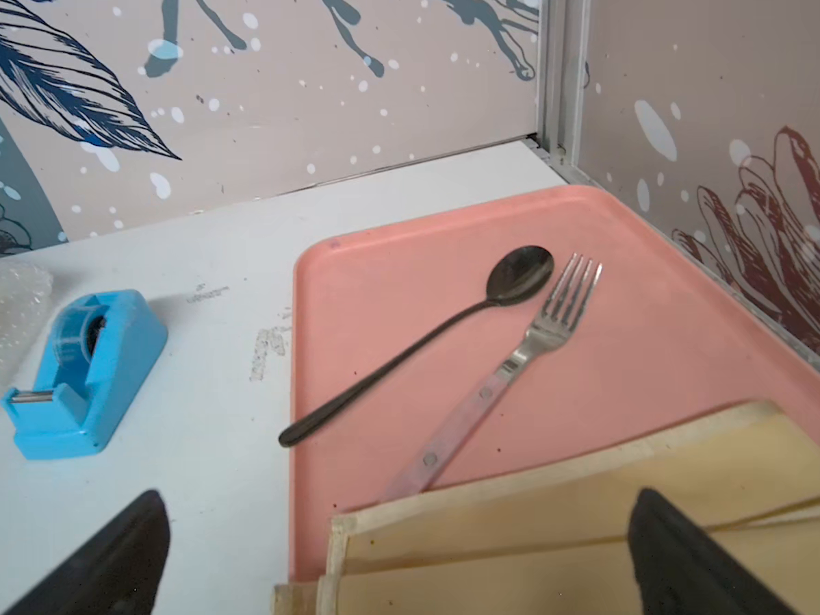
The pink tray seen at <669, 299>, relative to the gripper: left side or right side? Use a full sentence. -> To center on the pink tray seen at <669, 299>, the arm must translate right.
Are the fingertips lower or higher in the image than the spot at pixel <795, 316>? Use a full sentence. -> In the image, the fingertips appear lower than the spot at pixel <795, 316>.
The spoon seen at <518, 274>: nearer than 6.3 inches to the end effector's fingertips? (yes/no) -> no
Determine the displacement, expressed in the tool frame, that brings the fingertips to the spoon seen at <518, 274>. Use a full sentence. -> The TCP reaches the spoon seen at <518, 274> after a tool-frame translation of 3.3 inches right, 2.8 inches down and 8.8 inches forward.
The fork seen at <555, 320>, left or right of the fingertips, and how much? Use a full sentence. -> The TCP must translate sideways to align with the fork seen at <555, 320>, by 3.9 inches right.
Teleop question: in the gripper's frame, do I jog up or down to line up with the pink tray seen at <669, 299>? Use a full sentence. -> In the tool frame, the vertical direction toward the pink tray seen at <669, 299> is down.
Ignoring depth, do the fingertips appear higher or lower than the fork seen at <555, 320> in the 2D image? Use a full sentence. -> The fingertips are lower in the 2D image.
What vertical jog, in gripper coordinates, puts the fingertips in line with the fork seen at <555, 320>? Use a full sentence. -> In the gripper's frame, the vertical correction needed to align with the fork seen at <555, 320> is 3.1 inches down.
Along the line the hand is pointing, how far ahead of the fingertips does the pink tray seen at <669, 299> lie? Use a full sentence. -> In the pointing direction, the distance still to close between the jaws and the pink tray seen at <669, 299> is 7.7 inches.
